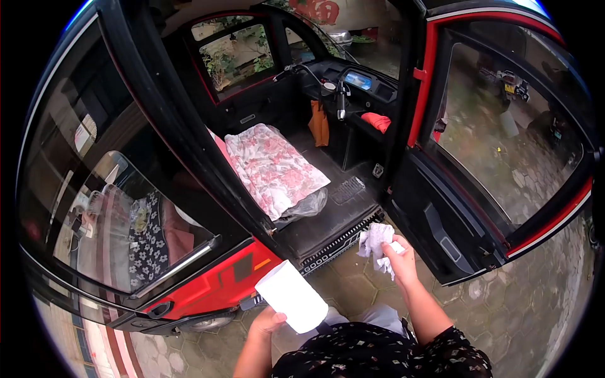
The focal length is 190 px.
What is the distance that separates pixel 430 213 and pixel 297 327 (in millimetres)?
611

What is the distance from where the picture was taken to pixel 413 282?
1.079 feet

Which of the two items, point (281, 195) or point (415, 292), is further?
point (281, 195)

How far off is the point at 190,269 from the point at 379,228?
0.551 metres

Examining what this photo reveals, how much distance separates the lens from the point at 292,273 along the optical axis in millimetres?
351

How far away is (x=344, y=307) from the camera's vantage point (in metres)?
1.105

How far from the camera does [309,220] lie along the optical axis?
115.1 cm

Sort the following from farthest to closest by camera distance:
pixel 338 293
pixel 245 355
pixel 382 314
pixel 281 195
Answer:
pixel 338 293 > pixel 281 195 > pixel 382 314 > pixel 245 355

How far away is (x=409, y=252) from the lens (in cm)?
36.7

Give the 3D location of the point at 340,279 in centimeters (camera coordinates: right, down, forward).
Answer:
(18.8, 56.3, 122.0)

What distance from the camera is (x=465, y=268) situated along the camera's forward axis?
1.772 feet

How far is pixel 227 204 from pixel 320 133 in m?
0.907

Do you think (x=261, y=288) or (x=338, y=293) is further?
(x=338, y=293)

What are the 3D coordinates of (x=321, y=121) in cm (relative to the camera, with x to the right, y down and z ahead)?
(5.3, -43.5, 107.1)

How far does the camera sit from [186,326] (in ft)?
2.606

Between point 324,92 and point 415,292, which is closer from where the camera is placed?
point 415,292

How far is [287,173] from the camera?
3.127ft

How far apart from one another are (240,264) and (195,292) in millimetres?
217

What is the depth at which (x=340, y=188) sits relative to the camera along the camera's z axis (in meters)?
1.241

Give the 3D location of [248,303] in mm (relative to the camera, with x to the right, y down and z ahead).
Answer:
(-346, 581, 893)

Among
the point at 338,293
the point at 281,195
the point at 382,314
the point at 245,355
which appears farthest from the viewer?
the point at 338,293

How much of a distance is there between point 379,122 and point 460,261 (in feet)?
2.391

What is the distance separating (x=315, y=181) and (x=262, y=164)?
338 mm
